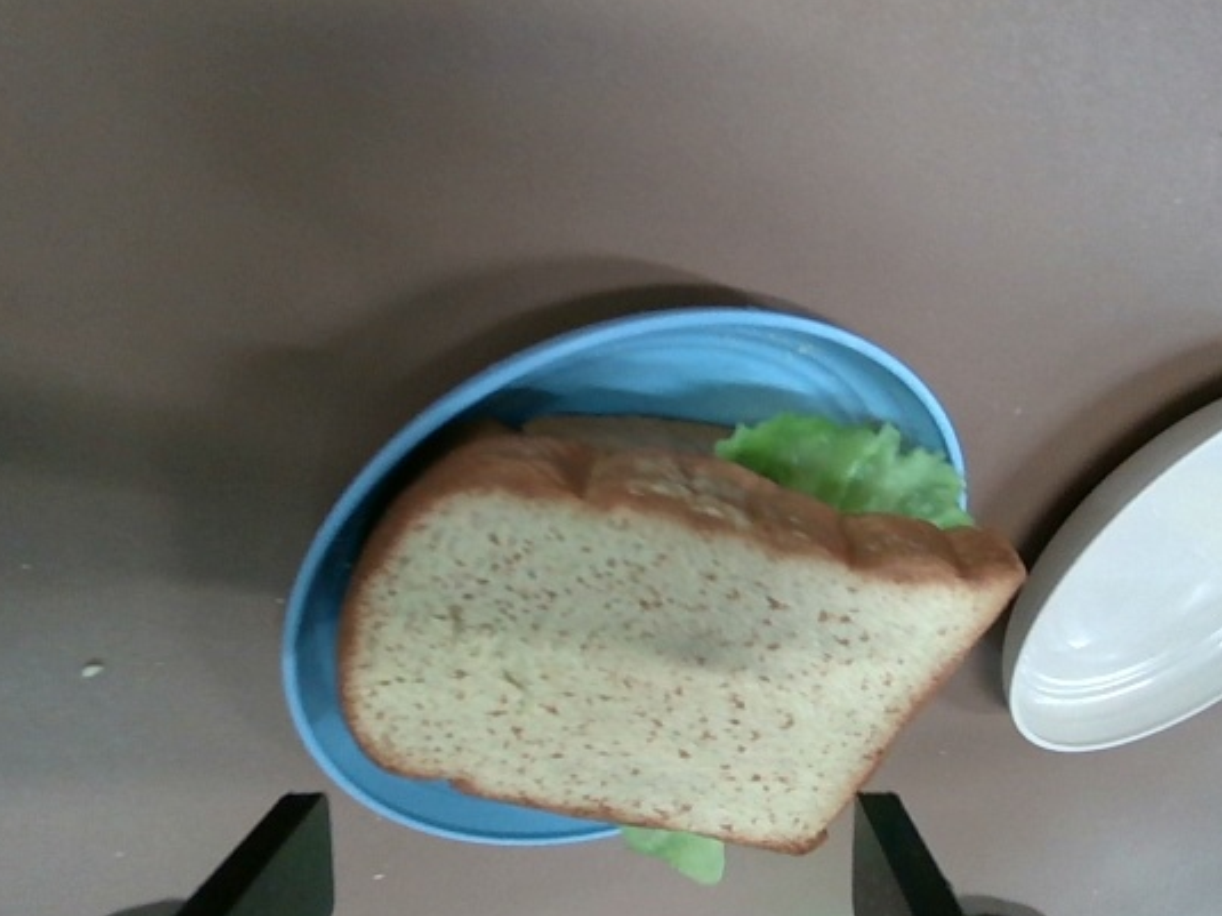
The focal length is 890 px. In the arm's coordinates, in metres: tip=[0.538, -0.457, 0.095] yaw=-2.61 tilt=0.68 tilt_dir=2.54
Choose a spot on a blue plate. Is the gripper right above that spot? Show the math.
Blue plate: pixel (693, 364)
Going straight down, the gripper lands at: (526, 602)
Error right in the picture ≈ 0.055 m
Error up in the picture ≈ 0.032 m
Picture right, in the arm's axes = (cos(yaw), sin(yaw)) = (cos(-2.61), sin(-2.61)) = (-0.862, -0.507)
Picture up, in the arm's axes = (-sin(yaw), cos(yaw)) = (0.507, -0.862)
Move = error right × picture right + error up × picture up = 0.055 × (-0.862, -0.507) + 0.032 × (0.507, -0.862) = (-0.031, -0.055) m
Goal = tip + move = (0.538, -0.457) + (-0.031, -0.055) = (0.507, -0.512) m
Length of the move = √((-0.031)² + (-0.055)²) = 0.063 m
Lined up (within 0.02 m)? 0.063 ≥ 0.02, so no
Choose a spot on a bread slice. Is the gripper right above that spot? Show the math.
Bread slice: pixel (652, 638)
Going straight down, the gripper lands at: (526, 602)
Error right in the picture ≈ 0.027 m
Error up in the picture ≈ -0.012 m
Picture right, in the arm's axes = (cos(yaw), sin(yaw)) = (cos(-2.61), sin(-2.61)) = (-0.862, -0.507)
Picture up, in the arm's axes = (-sin(yaw), cos(yaw)) = (0.507, -0.862)
Move = error right × picture right + error up × picture up = 0.027 × (-0.862, -0.507) + (-0.012) × (0.507, -0.862) = (-0.029, -0.003) m
Goal = tip + move = (0.538, -0.457) + (-0.029, -0.003) = (0.509, -0.460) m
Length of the move = √((-0.029)² + (-0.003)²) = 0.029 m
Lined up (within 0.02 m)? 0.029 ≥ 0.02, so no
